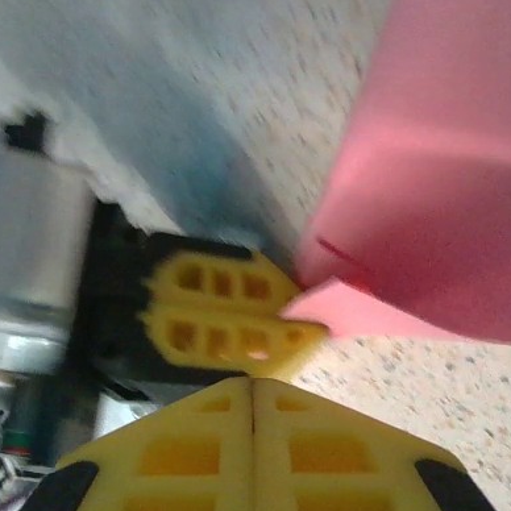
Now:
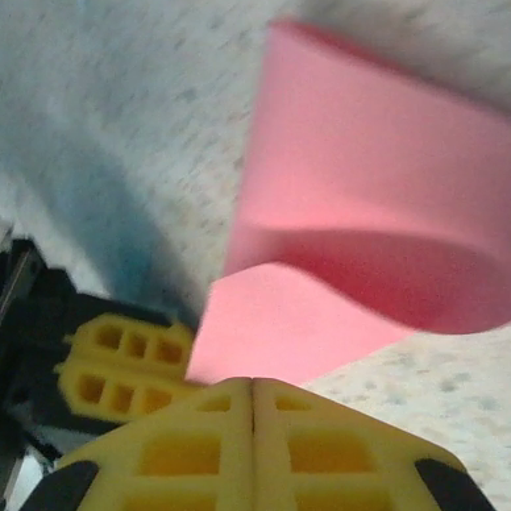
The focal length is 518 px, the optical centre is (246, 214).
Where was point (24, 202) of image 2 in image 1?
[67, 119]
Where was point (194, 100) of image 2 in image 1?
out of view
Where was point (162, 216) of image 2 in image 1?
[244, 132]
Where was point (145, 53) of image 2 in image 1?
out of view
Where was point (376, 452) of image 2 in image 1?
on the gripper
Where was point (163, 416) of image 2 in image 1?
on the gripper
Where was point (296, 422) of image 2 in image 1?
on the gripper
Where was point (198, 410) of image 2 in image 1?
on the gripper
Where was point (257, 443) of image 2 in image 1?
on the gripper
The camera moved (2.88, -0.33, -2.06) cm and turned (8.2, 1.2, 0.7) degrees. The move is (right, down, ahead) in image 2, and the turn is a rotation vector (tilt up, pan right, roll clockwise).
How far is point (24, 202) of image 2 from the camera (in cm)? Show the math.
Same point in image 1: (67, 119)
Lens distortion: small
With the camera's turn undone = (67, 119) rotated by (-8.2, -1.2, -0.7) degrees = (57, 196)
Parallax in x = 57 - 24 = 33 px
Pixels from centre = 57 - 246 = -189 px
Depth = (focal length * move right - pixels from centre * move ahead) / parallax = (518 * 2.88 - (-189) * (-2.06)) / 33 = (1491.84 - 389.34) / 33 = 1102.5 / 33 = 33.4 cm
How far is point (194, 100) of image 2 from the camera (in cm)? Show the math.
Same point in image 1: out of view, so can't triangulate
Estimated depth ~ 16.9 cm
